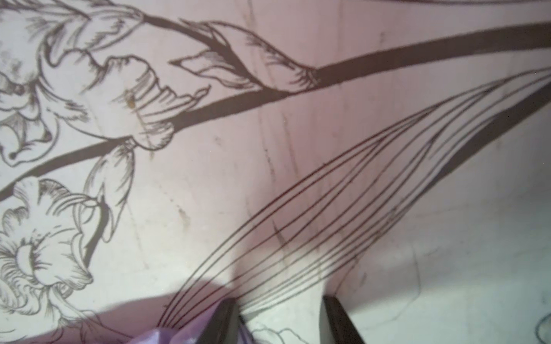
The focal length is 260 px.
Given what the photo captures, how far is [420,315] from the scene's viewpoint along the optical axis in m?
0.093

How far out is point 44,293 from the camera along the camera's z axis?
110 mm

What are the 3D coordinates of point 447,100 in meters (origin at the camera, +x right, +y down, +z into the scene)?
(0.047, -0.018, 0.070)

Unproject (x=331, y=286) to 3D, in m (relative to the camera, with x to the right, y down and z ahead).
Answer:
(0.020, 0.038, 0.093)

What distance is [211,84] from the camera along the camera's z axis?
0.251 feet

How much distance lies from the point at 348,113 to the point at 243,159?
3.5 cm

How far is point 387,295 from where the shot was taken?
0.092 m

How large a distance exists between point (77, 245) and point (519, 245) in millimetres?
154

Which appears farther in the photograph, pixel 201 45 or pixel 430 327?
pixel 430 327

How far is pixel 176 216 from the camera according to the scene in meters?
0.091

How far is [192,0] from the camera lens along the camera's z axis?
0.230 feet

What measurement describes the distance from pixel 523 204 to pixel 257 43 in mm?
90

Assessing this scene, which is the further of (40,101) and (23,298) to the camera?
(23,298)

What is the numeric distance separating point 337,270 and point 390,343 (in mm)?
36

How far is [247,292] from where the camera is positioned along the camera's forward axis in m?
0.098

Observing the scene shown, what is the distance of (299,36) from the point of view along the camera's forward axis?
0.070 meters

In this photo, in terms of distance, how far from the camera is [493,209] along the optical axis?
0.256ft

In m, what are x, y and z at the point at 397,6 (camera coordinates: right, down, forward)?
(0.031, -0.039, 0.065)

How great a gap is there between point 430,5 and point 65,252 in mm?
144

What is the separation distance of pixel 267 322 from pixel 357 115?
0.260 ft

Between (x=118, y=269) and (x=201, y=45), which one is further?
(x=118, y=269)
